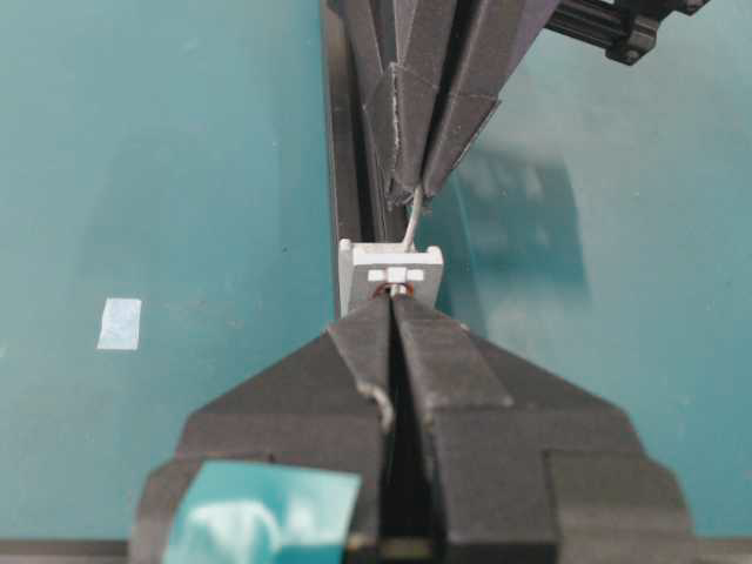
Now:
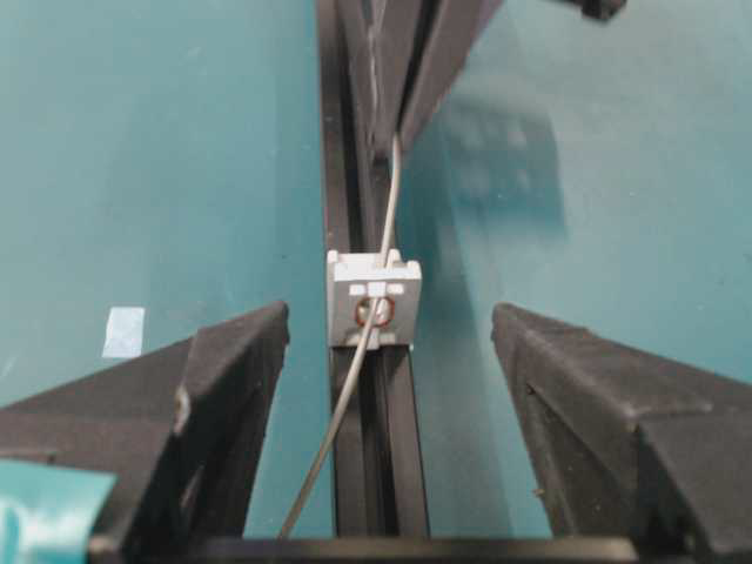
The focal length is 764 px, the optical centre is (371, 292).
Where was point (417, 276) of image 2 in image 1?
[439, 261]
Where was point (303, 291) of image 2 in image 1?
[307, 285]
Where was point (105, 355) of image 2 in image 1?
[101, 346]
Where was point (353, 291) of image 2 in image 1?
[371, 277]
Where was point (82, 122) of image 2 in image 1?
[77, 110]
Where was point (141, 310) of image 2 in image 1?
[138, 302]
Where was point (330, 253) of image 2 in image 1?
[343, 241]
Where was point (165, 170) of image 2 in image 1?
[163, 160]
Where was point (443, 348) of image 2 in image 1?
hidden
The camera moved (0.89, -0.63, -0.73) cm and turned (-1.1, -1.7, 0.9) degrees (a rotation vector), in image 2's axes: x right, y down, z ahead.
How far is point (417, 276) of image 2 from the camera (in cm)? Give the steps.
In image 1: (439, 261)
Lens distortion: small
Without the rotation = (439, 261) rotated by (1.1, 1.7, -0.9) degrees = (461, 245)
Disparity in x = 461 - 417 = 44 px
Pixels from centre = 461 - 371 = 90 px
Depth = (focal length * move right - pixels from centre * move ahead) / disparity = (764 * 0.89 - 90 * (-0.73)) / 44 = (679.96 - (-65.7)) / 44 = 745.66 / 44 = 16.9 cm
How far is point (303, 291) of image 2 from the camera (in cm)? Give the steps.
In image 1: (307, 285)
Lens distortion: small
Without the rotation = (307, 285) rotated by (1.1, 1.7, -0.9) degrees = (330, 271)
Disparity in x = 330 - 303 = 27 px
Pixels from centre = 330 - 371 = -41 px
Depth = (focal length * move right - pixels from centre * move ahead) / disparity = (764 * 0.89 - (-41) * (-0.73)) / 27 = (679.96 - 29.93) / 27 = 650.03 / 27 = 24.1 cm
